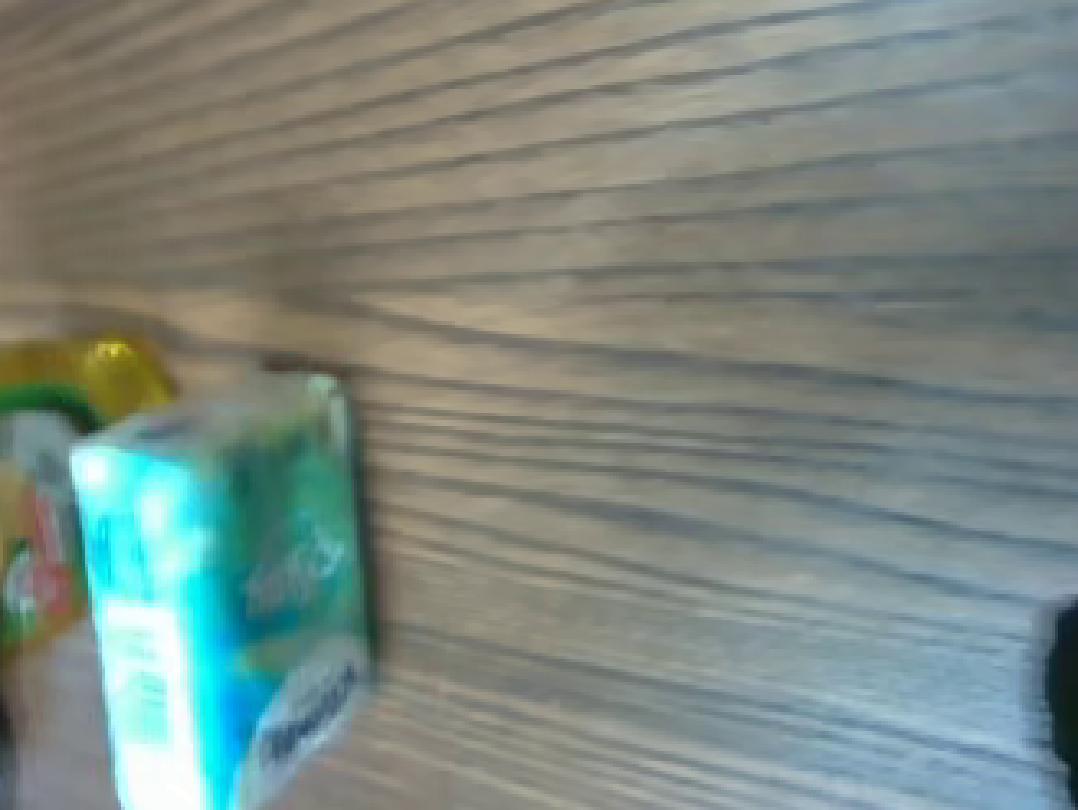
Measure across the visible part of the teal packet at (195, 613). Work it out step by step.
True span ~ 5.3 cm
Edges: (96, 627), (366, 590)
Apparent span = sqrt((366 - 96)**2 + (627 - 590)**2) = 273 px
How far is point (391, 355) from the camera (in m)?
0.21
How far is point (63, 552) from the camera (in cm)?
21.9
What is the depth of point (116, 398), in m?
0.24
